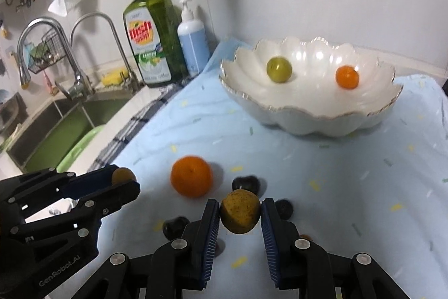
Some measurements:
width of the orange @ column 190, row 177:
0.045 meters
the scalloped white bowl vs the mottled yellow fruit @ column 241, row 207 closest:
The mottled yellow fruit
